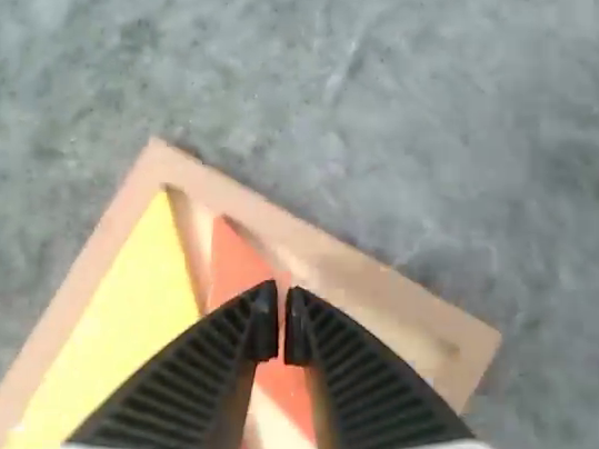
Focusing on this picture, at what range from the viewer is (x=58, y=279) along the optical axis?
156mm

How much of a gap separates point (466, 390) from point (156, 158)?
11.8cm

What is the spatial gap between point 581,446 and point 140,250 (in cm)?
15.6

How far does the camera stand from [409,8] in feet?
0.541

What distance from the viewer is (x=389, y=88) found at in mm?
164

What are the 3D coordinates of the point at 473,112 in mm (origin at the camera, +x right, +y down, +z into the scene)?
(58, -37, 166)

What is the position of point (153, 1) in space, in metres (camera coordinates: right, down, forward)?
(-0.046, -0.070, 0.159)

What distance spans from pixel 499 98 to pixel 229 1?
0.094 m

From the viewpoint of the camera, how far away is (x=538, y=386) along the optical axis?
0.549 feet

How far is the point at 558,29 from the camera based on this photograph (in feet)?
0.552

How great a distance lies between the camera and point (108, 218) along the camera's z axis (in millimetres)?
148

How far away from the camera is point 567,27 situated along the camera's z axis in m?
0.168

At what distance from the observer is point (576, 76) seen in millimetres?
169

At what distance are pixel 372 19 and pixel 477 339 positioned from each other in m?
0.108

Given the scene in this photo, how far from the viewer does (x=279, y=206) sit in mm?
161

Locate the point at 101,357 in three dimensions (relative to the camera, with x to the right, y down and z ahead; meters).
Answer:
(-0.057, 0.038, 0.147)

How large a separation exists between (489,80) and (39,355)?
163 millimetres

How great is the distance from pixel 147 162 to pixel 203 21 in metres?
0.050
